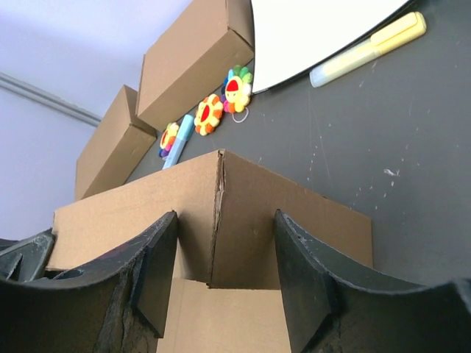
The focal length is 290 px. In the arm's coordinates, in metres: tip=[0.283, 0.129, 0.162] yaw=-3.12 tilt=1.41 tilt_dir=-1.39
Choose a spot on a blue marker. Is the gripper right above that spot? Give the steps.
Blue marker: pixel (187, 126)
Going straight down, the gripper lands at: (228, 218)
Offset right in the image ≈ -0.242 m
Offset up in the image ≈ 0.258 m
Image right, in the arm's axes = (cos(yaw), sin(yaw)) = (cos(-3.12), sin(-3.12)) = (-1.000, -0.022)
Image up, in the arm's axes = (-sin(yaw), cos(yaw)) = (0.022, -1.000)
Move = offset right × image right + offset up × image up = -0.242 × (-1.000, -0.022) + 0.258 × (0.022, -1.000) = (0.248, -0.253) m
Target = tip + move = (0.283, 0.129) + (0.248, -0.253) = (0.531, -0.124) m
Distance to move = √(0.248² + (-0.253)²) = 0.354 m
Lined up (within 0.02 m)? 0.354 ≥ 0.02, so no
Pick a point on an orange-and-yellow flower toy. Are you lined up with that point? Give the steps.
Orange-and-yellow flower toy: pixel (236, 90)
Going straight down, the gripper lands at: (228, 218)
Offset right in the image ≈ -0.119 m (measured in the arm's xy plane; from this camera angle, the point appears right of the landing spot)
Offset up in the image ≈ 0.259 m
Image right, in the arm's axes = (cos(yaw), sin(yaw)) = (cos(-3.12), sin(-3.12)) = (-1.000, -0.022)
Image up, in the arm's axes = (-sin(yaw), cos(yaw)) = (0.022, -1.000)
Move = offset right × image right + offset up × image up = -0.119 × (-1.000, -0.022) + 0.259 × (0.022, -1.000) = (0.125, -0.256) m
Target = tip + move = (0.283, 0.129) + (0.125, -0.256) = (0.408, -0.127) m
Distance to move = √(0.125² + (-0.256)²) = 0.285 m
Lined up (within 0.02 m)? 0.285 ≥ 0.02, so no
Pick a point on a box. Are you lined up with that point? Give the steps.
Box: pixel (208, 40)
Going straight down, the gripper lands at: (228, 218)
Offset right in the image ≈ -0.136 m
Offset up in the image ≈ 0.341 m
Image right, in the arm's axes = (cos(yaw), sin(yaw)) = (cos(-3.12), sin(-3.12)) = (-1.000, -0.022)
Image up, in the arm's axes = (-sin(yaw), cos(yaw)) = (0.022, -1.000)
Move = offset right × image right + offset up × image up = -0.136 × (-1.000, -0.022) + 0.341 × (0.022, -1.000) = (0.144, -0.338) m
Target = tip + move = (0.283, 0.129) + (0.144, -0.338) = (0.427, -0.209) m
Distance to move = √(0.144² + (-0.338)²) = 0.367 m
Lined up (within 0.02 m)? 0.367 ≥ 0.02, so no
